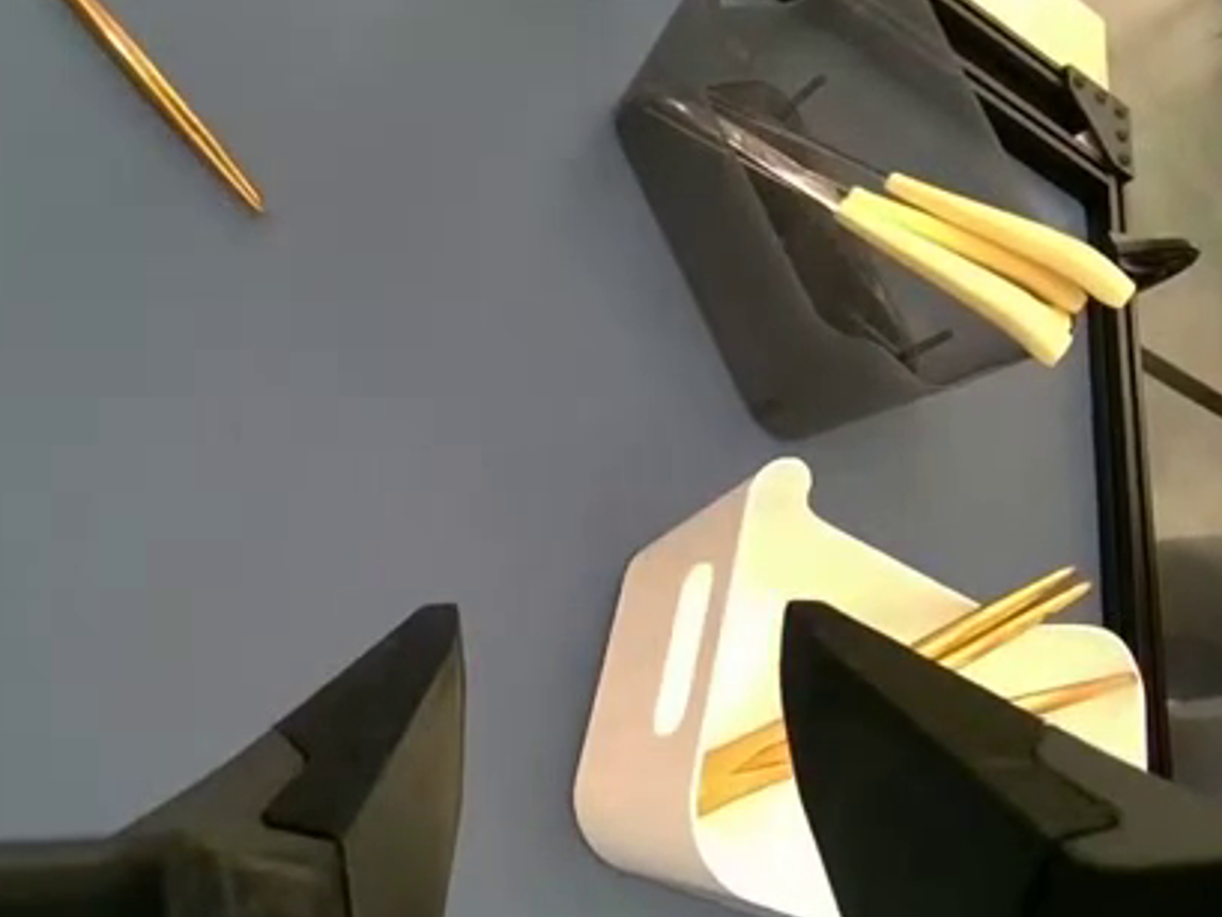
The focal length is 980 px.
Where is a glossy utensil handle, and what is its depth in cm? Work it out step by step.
Location: (1044, 246)
Opposite edges: (897, 173), (1134, 294)
Size in pixels = √((1134 - 897)² + (294 - 173)²) = 266 px
Physical size ≈ 10.9 cm
Distance from the camera = focal length · physical size / size in pixels = 980 · 10.9 / 266 = 40.2 cm
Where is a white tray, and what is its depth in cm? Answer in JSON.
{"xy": [691, 625], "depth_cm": 30.9}
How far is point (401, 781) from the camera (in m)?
0.077
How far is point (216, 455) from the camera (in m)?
0.316
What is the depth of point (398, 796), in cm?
7.6
